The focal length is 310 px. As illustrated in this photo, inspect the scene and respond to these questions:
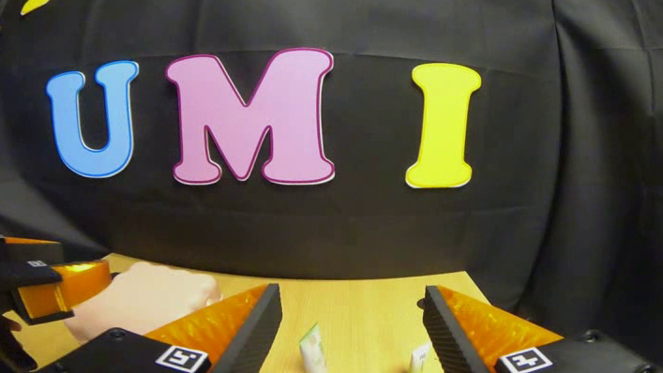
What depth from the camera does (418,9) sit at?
53.8cm

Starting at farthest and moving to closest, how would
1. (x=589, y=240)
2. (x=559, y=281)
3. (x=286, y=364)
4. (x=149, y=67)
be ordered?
(x=559, y=281), (x=589, y=240), (x=149, y=67), (x=286, y=364)

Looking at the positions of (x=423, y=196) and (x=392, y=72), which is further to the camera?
(x=423, y=196)

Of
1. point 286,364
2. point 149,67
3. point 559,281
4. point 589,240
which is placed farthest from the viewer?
point 559,281

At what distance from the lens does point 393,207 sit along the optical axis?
676 millimetres

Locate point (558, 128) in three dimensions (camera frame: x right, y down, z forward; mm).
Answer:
(631, -165, 645)

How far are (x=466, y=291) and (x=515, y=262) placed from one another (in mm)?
223

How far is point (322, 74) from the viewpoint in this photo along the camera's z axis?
1.853 feet

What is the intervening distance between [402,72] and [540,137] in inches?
17.09

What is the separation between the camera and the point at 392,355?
1.576 feet

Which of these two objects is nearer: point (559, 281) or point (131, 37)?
point (131, 37)

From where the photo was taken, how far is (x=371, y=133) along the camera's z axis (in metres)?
0.613

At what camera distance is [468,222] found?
2.315ft

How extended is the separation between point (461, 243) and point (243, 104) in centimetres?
65.5

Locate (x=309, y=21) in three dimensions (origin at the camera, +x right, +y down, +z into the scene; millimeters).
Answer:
(-50, -385, 532)

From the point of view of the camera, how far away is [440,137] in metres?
0.625

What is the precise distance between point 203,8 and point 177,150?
1.181 ft

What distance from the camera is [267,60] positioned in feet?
1.797

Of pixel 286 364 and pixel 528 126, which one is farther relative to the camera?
pixel 528 126

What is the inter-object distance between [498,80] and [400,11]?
0.980 feet

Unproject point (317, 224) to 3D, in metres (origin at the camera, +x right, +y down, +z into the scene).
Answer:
(-0.033, 0.100, 0.687)

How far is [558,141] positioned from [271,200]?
78.3 centimetres

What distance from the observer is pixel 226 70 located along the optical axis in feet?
1.793
